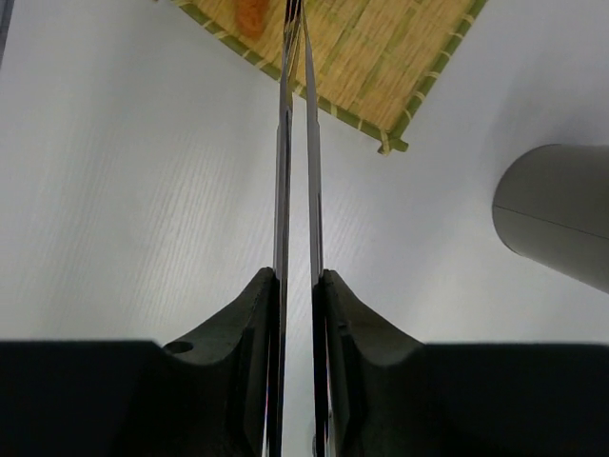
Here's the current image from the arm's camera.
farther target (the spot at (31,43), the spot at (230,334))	the spot at (31,43)
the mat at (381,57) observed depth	11 inches
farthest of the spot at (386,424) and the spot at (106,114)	the spot at (106,114)
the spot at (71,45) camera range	11 inches
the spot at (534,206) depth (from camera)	11 inches
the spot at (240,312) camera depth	4 inches
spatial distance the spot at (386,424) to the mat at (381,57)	11 inches
